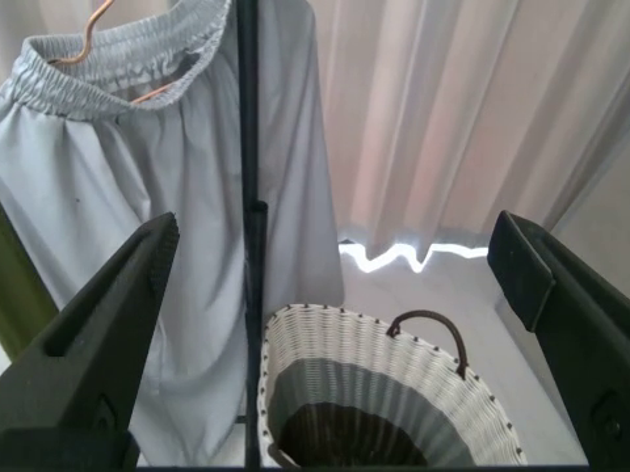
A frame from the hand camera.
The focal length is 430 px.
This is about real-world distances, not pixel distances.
The spot at pixel <546, 79> lies at a distance from the spot at pixel <416, 50> of about 41.3 centimeters.
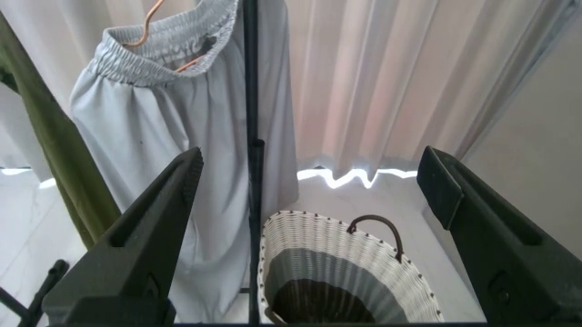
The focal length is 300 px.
The spot at pixel <410, 146> lies at a distance from the spot at pixel <83, 123> of about 147.5 centimeters.
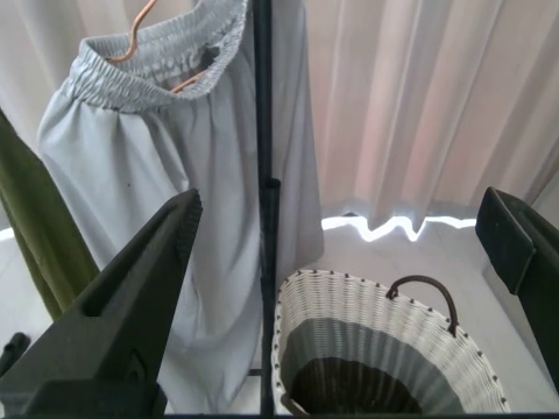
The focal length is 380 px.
The spot at pixel <365, 242> lies at a distance from the spot at pixel <366, 325> of about 71.3 centimeters.
